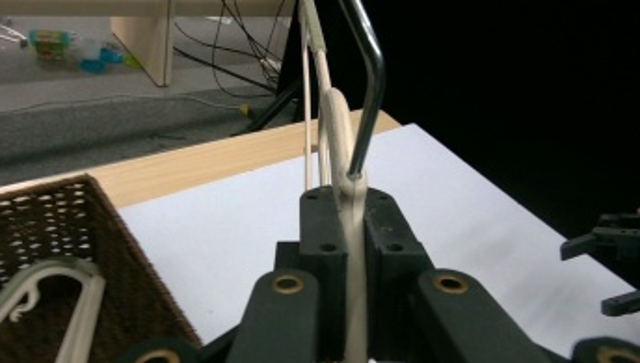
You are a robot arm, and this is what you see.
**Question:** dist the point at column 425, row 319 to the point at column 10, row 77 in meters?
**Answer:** 1.94

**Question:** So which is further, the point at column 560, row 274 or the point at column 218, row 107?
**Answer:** point at column 218, row 107

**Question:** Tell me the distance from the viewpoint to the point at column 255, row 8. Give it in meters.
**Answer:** 1.79

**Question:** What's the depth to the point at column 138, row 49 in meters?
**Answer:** 1.81

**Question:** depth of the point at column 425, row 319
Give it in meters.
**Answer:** 0.07

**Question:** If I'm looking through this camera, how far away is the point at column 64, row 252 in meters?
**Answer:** 0.34

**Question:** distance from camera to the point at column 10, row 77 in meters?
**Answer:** 1.52

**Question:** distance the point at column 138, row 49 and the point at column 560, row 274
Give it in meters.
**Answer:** 1.84

